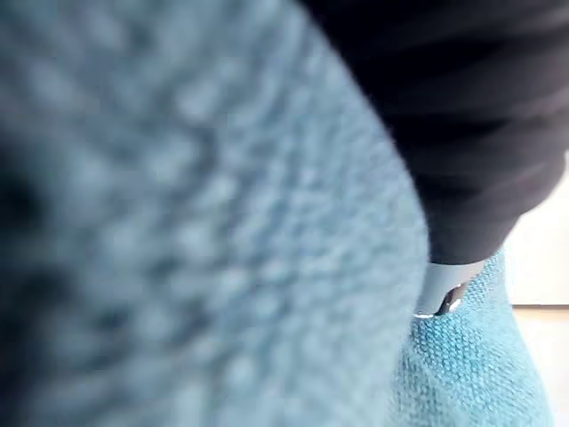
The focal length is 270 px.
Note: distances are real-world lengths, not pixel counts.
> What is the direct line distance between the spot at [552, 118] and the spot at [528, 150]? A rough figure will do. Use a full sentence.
As the crow flies, the spot at [552, 118] to the spot at [528, 150] is 7 millimetres.
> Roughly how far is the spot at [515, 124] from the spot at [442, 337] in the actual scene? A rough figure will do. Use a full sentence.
A straight line from the spot at [515, 124] to the spot at [442, 337] would be 79 millimetres long.
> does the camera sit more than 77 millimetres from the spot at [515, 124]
No.
